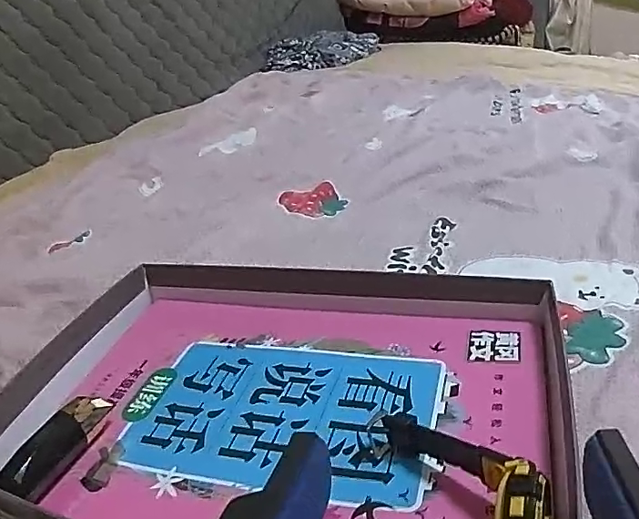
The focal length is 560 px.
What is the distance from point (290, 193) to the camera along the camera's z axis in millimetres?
591

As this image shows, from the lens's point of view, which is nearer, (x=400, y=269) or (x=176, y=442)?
(x=176, y=442)

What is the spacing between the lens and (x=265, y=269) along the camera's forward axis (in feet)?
1.288

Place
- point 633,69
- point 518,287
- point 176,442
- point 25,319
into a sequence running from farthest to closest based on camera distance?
point 633,69 → point 25,319 → point 518,287 → point 176,442

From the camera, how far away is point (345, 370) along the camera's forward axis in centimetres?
32.0

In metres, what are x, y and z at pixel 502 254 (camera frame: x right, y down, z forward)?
(0.150, -0.005, 0.442)

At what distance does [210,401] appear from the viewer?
1.007ft

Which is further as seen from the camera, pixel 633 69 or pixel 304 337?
pixel 633 69

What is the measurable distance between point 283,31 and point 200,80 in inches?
16.14

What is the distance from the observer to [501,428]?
0.258 meters

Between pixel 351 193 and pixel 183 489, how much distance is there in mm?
383

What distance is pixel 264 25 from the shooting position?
1424 millimetres

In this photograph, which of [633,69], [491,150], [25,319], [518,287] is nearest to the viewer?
[518,287]

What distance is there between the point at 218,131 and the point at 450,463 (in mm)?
658

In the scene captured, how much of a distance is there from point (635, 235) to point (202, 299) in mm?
372

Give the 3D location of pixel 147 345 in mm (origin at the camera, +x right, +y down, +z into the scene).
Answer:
(-120, 56, 370)

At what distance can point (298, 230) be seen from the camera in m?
0.515

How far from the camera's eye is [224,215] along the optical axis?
55.9 centimetres

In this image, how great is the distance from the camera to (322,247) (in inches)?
19.07

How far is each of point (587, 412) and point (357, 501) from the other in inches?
5.33

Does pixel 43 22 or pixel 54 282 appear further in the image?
pixel 43 22

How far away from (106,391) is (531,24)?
2.451 meters

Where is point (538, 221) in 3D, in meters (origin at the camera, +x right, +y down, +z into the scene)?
(0.198, -0.036, 0.482)
